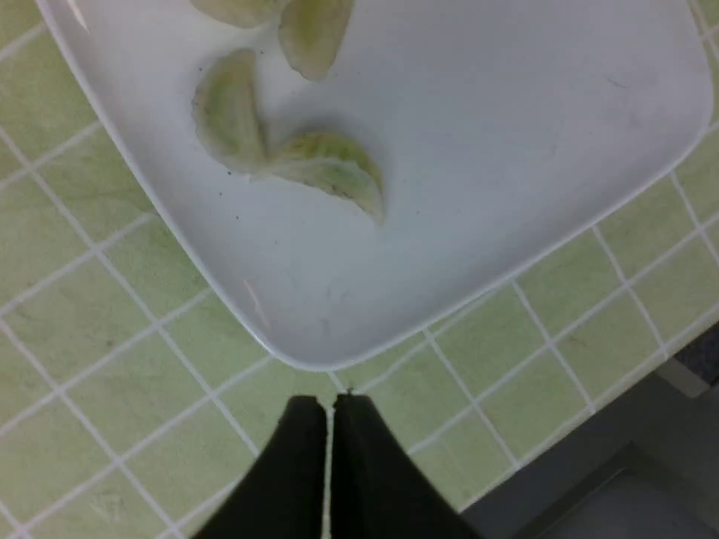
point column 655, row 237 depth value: 13.5 in
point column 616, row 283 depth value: 13.4 in
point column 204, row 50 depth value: 10.3 in
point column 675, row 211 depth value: 13.5 in
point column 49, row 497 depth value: 10.8 in
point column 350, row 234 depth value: 11.5 in
